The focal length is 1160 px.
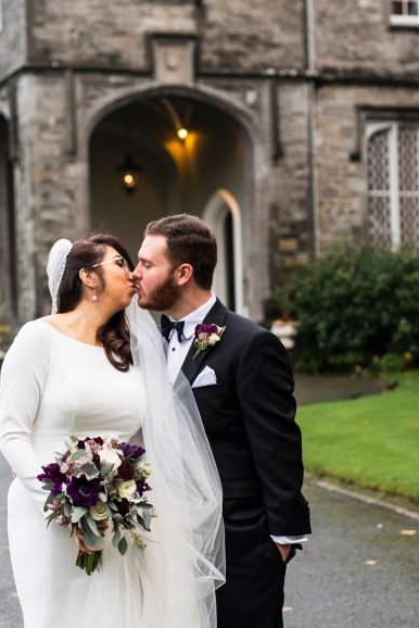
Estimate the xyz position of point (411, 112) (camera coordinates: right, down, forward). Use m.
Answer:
(4.06, -4.03, 23.82)

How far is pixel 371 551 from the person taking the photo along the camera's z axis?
25.6 ft

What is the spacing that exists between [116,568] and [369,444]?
27.4 ft

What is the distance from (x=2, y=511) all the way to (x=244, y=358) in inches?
248

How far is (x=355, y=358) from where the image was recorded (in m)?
19.8

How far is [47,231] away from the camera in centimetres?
2131

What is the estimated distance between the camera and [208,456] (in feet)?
12.5

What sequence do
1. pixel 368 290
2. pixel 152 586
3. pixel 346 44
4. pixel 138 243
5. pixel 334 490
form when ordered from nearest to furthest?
pixel 152 586, pixel 334 490, pixel 368 290, pixel 346 44, pixel 138 243

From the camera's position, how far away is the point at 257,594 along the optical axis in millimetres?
3833

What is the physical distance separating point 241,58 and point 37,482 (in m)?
19.8

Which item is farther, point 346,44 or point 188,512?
point 346,44

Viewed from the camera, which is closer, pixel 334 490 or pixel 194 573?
pixel 194 573

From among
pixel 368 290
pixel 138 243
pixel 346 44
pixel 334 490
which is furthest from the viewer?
pixel 138 243

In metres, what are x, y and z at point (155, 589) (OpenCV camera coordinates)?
(-0.17, 0.90, 3.72)

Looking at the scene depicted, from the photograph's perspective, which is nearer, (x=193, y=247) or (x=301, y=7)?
(x=193, y=247)

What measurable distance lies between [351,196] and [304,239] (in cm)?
136

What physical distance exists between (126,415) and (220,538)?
513 millimetres

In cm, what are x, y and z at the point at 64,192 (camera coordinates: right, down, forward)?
(-268, -223, 2145)

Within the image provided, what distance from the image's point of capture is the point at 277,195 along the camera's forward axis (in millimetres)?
22626

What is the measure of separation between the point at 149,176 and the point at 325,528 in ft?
66.2

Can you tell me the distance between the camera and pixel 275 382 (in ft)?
12.5

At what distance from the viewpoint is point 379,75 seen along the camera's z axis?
23615 millimetres

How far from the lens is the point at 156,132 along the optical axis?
27.1 meters
